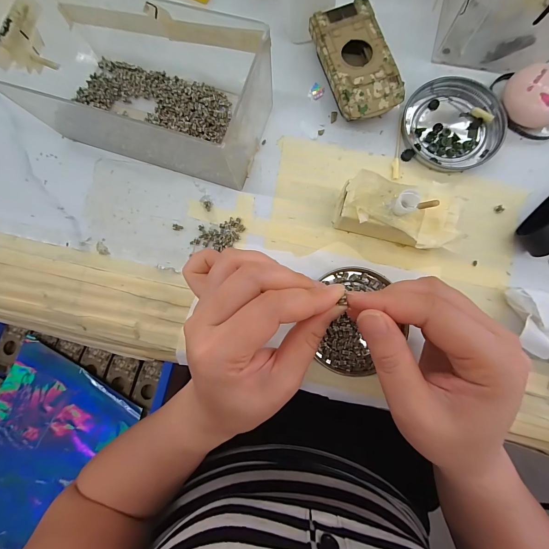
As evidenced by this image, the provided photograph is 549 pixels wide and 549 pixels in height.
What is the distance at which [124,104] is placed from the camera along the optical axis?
0.252 meters

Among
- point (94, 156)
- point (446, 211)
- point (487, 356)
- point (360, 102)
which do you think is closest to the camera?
point (487, 356)

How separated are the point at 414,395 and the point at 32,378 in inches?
25.35

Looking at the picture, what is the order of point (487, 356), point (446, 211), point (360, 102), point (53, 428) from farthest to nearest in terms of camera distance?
point (53, 428)
point (360, 102)
point (446, 211)
point (487, 356)

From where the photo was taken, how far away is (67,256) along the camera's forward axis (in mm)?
240

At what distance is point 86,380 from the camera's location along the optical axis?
499mm

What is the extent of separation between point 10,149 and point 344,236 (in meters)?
0.320

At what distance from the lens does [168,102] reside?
245 mm

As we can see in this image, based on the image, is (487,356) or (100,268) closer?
(487,356)

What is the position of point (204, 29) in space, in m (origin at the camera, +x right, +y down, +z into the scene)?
(-0.049, -0.172, 0.194)

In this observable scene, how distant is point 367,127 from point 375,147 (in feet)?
0.065

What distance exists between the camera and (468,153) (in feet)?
0.758

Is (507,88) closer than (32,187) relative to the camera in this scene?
Yes

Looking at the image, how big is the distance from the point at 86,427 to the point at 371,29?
0.675 metres

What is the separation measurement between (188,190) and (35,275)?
14.4 cm

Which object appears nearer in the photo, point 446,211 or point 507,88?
point 446,211

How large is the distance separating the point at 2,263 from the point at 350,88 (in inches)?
12.62

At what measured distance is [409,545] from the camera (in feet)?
0.653

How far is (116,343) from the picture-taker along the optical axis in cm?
23.3

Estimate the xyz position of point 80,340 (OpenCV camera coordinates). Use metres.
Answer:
(-0.167, 0.057, 0.245)

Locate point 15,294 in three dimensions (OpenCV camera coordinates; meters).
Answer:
(-0.217, 0.017, 0.237)

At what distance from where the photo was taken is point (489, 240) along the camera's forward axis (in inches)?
8.80

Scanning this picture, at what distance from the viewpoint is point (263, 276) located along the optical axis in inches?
5.79
